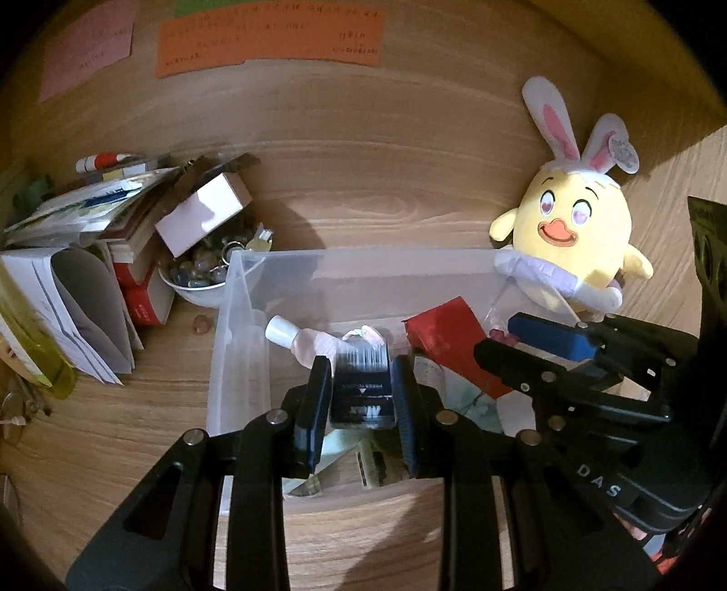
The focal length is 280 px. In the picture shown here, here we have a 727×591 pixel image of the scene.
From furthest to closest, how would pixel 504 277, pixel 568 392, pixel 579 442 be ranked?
pixel 504 277 > pixel 568 392 > pixel 579 442

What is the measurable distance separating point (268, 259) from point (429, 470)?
16.6 centimetres

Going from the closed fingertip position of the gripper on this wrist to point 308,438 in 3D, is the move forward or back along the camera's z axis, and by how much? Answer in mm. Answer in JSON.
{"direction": "back", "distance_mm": 59}

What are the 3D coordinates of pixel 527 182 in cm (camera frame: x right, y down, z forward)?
(22.4, -15.1, 30.9)

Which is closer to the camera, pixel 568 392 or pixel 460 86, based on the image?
pixel 568 392

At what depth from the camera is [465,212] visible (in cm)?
32.7

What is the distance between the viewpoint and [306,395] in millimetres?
91

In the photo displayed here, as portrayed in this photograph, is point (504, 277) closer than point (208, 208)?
No

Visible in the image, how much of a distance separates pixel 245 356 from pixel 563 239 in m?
0.31

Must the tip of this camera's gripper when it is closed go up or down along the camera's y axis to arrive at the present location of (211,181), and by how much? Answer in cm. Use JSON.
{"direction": "up", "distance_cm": 11.8}

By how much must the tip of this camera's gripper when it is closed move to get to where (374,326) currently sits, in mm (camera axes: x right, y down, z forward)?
(10, -5, 120)

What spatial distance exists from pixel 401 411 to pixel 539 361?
0.07 metres

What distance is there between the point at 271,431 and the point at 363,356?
0.06 m

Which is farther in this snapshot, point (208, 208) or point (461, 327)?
point (461, 327)

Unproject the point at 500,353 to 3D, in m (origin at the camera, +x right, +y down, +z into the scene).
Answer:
(0.070, 0.030, 0.127)

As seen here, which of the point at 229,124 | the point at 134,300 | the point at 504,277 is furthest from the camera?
the point at 504,277

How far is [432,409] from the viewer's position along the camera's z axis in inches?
3.40

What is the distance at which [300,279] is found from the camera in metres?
0.21

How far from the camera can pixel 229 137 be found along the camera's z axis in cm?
20.8

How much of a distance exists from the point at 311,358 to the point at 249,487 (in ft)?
0.49

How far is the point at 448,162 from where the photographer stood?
27.6 cm

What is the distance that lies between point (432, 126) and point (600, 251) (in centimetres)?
21.9

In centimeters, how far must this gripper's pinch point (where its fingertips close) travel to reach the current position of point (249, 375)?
8.4

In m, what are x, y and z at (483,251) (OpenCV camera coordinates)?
(0.106, -0.037, 0.228)

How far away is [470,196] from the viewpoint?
31.3 centimetres

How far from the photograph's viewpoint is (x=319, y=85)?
0.647 ft

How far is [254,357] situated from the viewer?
187 millimetres
